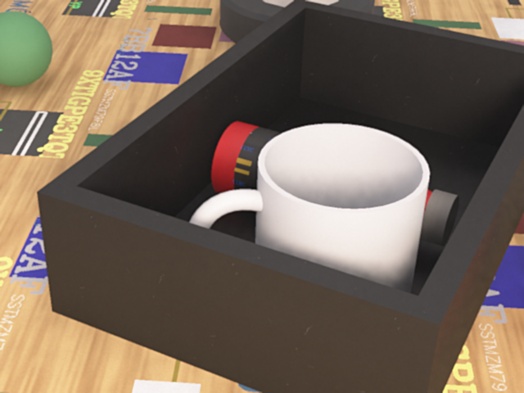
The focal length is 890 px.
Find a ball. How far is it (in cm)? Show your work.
Location: (23, 49)
Edge pixels: (26, 13), (26, 84)
Size in the image = 84 - 13 = 71 px
True size ≈ 5.3 cm
Depth = focal length · true size / size in the image = 890 · 5.3 / 71 = 66.4 cm
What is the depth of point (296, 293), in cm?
38.0
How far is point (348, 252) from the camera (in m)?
0.409
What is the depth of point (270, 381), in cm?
41.5
